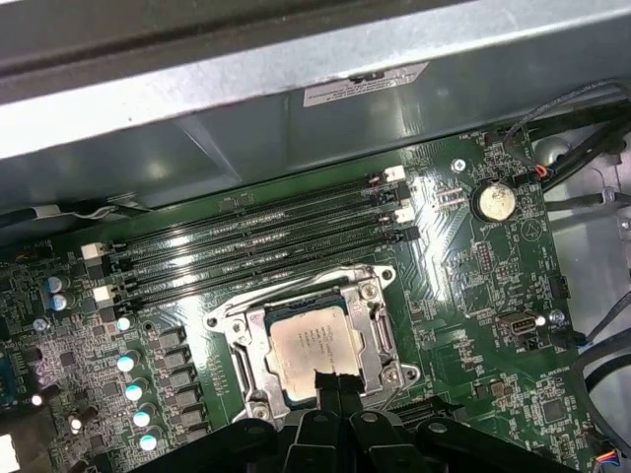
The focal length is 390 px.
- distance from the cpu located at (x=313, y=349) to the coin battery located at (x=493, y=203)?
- 12.2 cm
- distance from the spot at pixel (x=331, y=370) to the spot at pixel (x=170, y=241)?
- 10.6 cm
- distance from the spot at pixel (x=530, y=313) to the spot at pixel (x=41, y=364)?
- 25.8 cm
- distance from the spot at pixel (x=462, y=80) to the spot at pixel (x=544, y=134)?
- 14.9 cm
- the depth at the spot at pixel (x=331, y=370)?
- 20.1 cm
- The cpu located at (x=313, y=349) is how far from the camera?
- 20.0 cm
